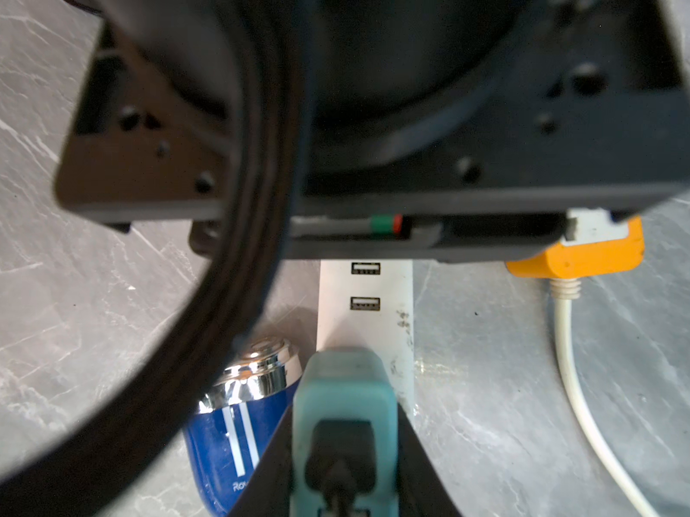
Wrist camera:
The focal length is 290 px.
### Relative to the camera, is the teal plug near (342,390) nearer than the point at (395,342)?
Yes.

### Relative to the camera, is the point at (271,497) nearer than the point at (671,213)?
Yes.

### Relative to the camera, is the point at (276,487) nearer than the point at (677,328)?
Yes.

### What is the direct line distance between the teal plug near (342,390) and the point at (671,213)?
Approximately 22.1 cm.

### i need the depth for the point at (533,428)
Approximately 16.4 cm.

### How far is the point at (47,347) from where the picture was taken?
Approximately 14.8 cm.

